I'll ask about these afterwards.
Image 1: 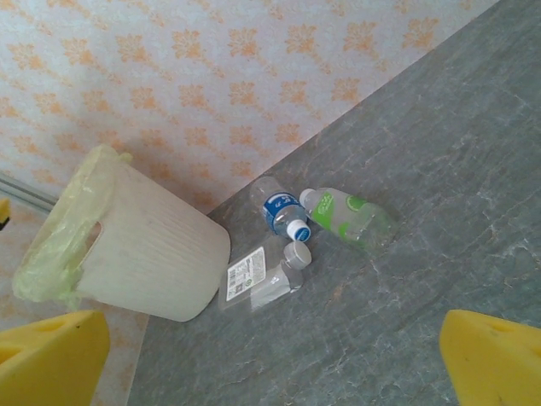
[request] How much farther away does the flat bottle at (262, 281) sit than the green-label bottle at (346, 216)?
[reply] In this image, the flat bottle at (262, 281) is behind the green-label bottle at (346, 216) by roughly 70 millimetres.
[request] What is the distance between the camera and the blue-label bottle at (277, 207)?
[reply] In camera coordinates, the blue-label bottle at (277, 207) has a depth of 524 millimetres.
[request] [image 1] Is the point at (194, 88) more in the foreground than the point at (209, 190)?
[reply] yes
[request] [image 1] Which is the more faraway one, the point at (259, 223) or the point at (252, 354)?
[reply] Out of the point at (259, 223) and the point at (252, 354), the one further from the camera is the point at (259, 223).
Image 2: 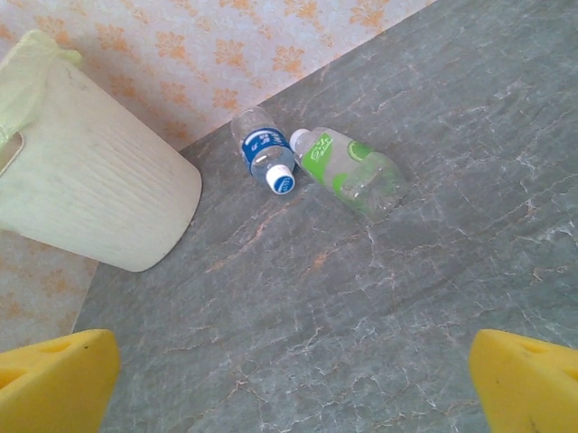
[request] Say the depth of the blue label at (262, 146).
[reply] The distance between the lens and the blue label at (262, 146) is 436 millimetres.
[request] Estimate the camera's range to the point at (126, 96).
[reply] Seen from the camera, the point at (126, 96) lies at a depth of 655 millimetres.
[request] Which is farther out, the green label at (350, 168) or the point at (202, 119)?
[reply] Depth comparison of the green label at (350, 168) and the point at (202, 119): the farther is the point at (202, 119).
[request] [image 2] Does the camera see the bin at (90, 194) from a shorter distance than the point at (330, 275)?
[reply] no
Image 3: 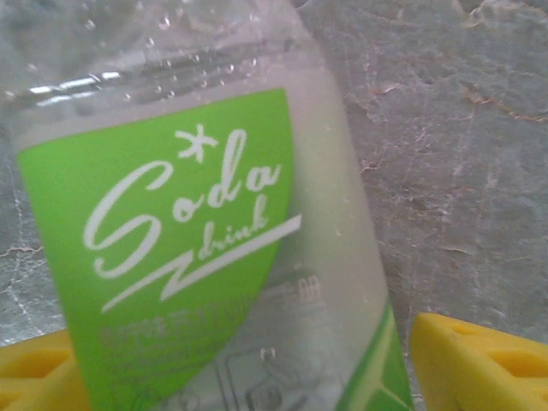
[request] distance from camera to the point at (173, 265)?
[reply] The distance between the lens and the point at (173, 265) is 45 millimetres.
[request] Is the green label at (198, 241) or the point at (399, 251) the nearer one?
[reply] Looking at the green label at (198, 241) and the point at (399, 251), what sits nearer the lens is the green label at (198, 241).
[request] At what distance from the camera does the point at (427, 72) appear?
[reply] The depth of the point at (427, 72) is 107 millimetres.
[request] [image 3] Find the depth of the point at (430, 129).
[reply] The distance between the lens and the point at (430, 129) is 107 millimetres.
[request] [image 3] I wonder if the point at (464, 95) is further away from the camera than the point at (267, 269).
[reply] yes
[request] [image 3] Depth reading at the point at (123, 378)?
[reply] The point at (123, 378) lies at roughly 46 millimetres from the camera.
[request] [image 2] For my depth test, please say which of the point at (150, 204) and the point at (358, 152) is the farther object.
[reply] Comparing the point at (150, 204) with the point at (358, 152), the object at greater depth is the point at (150, 204).
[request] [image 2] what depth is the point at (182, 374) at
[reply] The distance from the camera to the point at (182, 374) is 417 millimetres.
